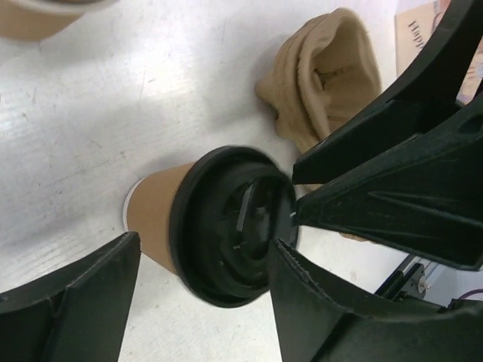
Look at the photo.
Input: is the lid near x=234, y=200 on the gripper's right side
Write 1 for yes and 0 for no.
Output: 1
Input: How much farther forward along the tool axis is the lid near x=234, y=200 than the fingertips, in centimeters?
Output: Approximately 2.1 centimeters
